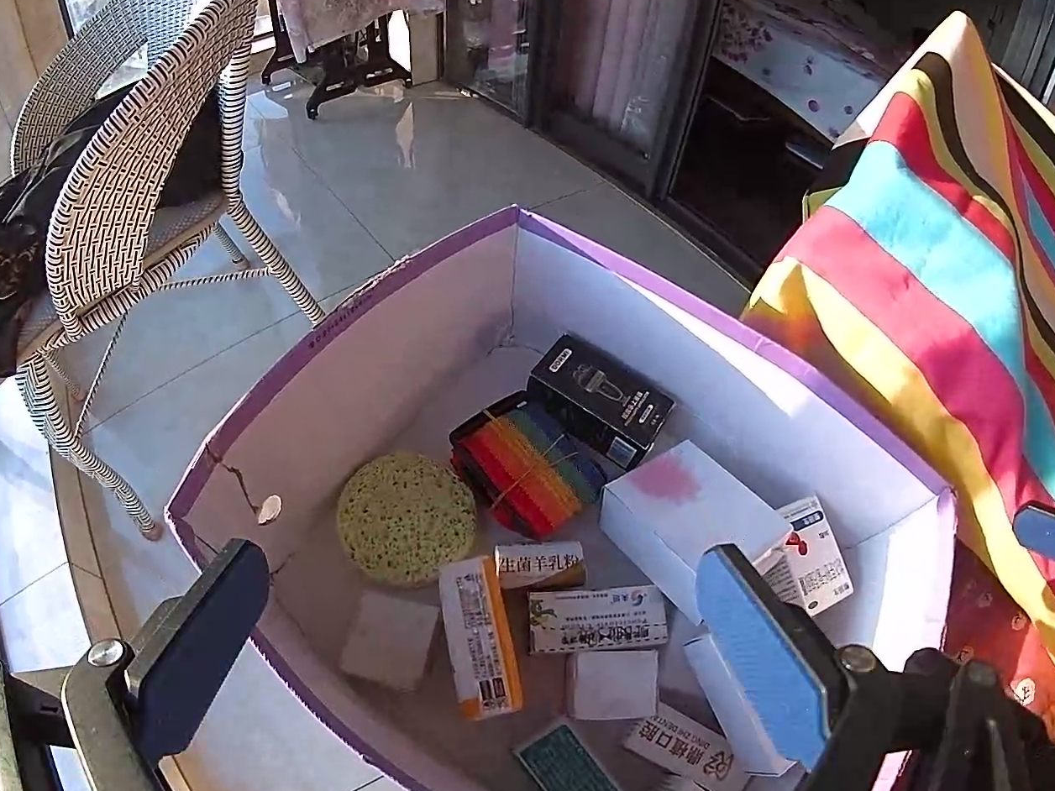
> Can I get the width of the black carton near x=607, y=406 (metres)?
0.052
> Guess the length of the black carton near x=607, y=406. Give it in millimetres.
82
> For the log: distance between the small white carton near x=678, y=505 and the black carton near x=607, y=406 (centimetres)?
7.0
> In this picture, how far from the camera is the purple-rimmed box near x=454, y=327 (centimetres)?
29.6
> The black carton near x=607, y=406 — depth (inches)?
11.6
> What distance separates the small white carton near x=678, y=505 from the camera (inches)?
10.1
